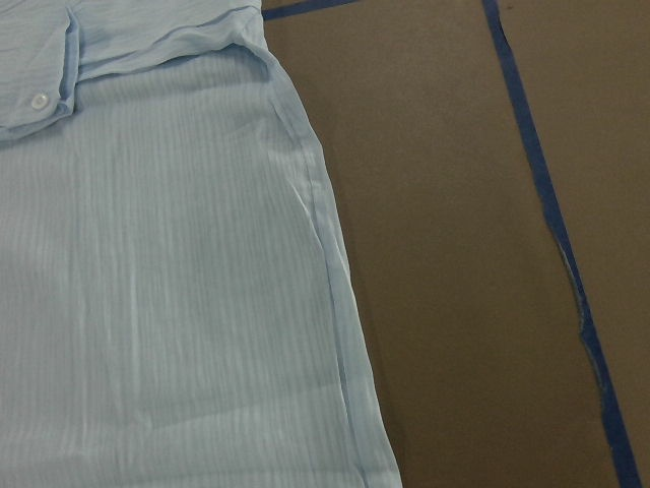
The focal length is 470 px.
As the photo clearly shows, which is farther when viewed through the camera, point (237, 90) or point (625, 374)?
point (237, 90)

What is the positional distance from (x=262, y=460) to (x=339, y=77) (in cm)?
24.1

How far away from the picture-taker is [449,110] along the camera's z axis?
298mm

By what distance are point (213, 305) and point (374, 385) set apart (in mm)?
104

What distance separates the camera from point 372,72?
12.42 inches

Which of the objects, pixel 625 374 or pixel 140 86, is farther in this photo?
pixel 140 86

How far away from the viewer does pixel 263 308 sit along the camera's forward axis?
0.896 feet

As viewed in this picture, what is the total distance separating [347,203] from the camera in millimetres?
288

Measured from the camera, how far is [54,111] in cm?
33.2

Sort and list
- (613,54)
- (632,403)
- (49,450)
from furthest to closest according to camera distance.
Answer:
(613,54), (49,450), (632,403)

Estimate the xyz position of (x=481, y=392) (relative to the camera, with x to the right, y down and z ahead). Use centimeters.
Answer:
(8.1, 7.8, 24.4)

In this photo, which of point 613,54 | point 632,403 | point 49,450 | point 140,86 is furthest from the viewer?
point 140,86

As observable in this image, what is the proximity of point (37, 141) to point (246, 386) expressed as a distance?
232 millimetres

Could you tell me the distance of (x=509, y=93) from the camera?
29.6cm

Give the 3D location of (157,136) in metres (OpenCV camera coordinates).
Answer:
(-0.115, -0.072, 0.320)

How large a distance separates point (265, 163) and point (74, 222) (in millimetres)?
131

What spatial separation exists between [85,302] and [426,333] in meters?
0.206

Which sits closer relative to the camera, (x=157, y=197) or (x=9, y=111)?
(x=157, y=197)

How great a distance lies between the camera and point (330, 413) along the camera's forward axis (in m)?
0.249

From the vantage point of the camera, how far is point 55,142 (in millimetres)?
330

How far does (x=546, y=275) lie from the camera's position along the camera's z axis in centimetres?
25.8

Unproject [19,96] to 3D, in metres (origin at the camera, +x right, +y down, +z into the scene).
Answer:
(-0.224, -0.107, 0.342)

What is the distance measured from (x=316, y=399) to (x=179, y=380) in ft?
0.261
